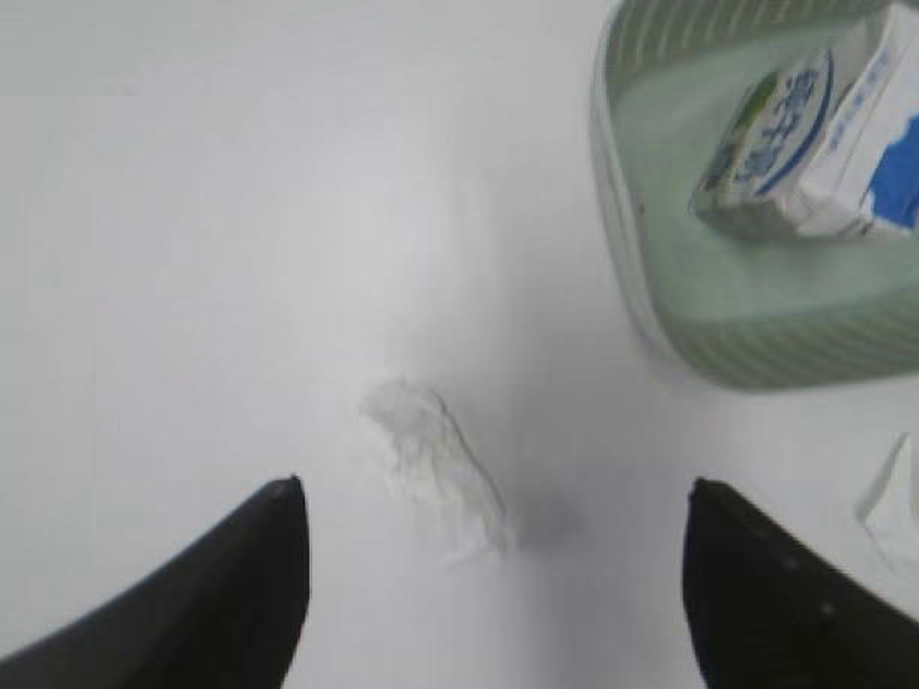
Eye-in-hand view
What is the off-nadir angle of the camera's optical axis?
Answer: 5 deg
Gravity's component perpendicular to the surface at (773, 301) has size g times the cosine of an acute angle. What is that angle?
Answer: 4 deg
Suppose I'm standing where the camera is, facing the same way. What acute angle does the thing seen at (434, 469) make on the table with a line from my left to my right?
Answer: 58 deg
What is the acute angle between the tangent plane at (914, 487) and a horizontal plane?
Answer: 19 deg
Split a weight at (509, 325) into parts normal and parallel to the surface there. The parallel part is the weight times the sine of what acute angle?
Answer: 0 deg
